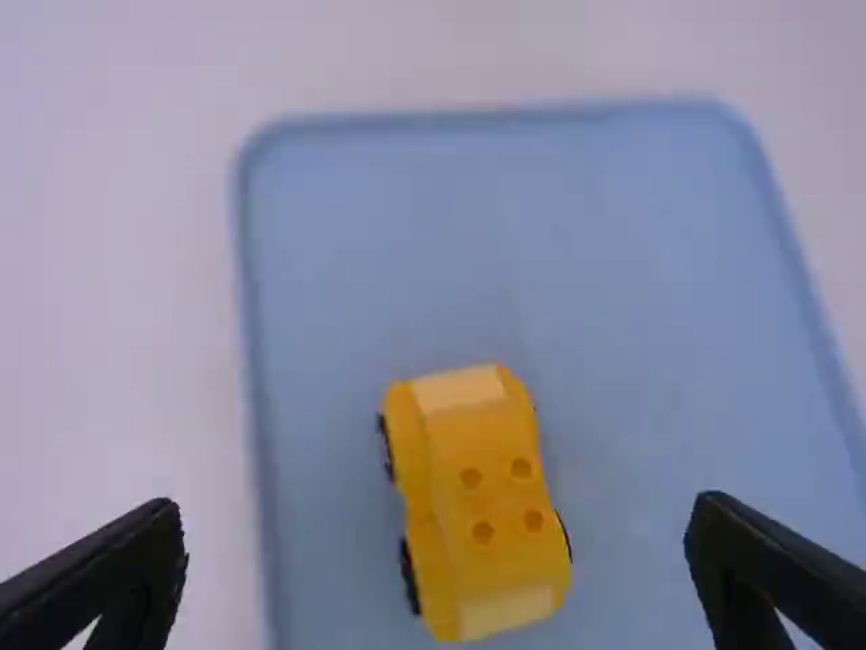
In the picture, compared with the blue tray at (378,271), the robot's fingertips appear lower.
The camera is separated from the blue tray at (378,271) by 23.7 centimeters.
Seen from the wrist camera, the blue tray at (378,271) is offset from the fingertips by 2.7 centimeters left.
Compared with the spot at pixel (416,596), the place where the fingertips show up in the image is higher.
